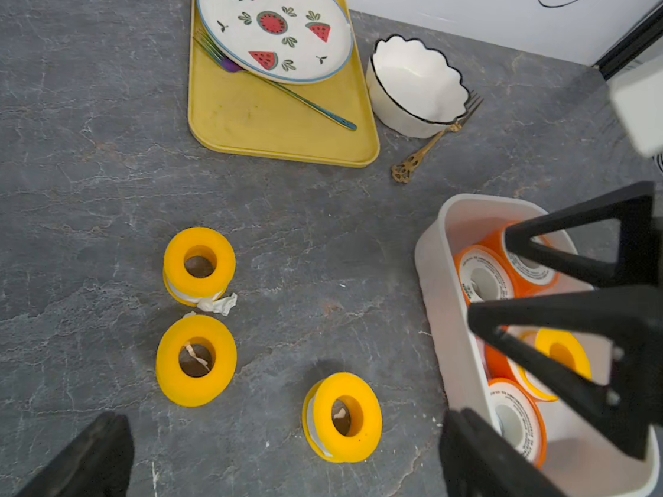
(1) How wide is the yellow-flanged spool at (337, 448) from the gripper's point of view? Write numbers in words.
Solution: six centimetres
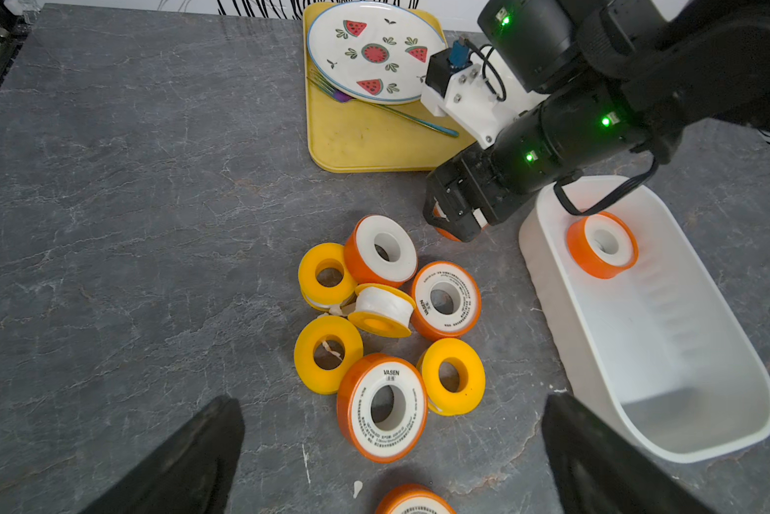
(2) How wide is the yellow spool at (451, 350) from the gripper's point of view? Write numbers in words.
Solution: six centimetres
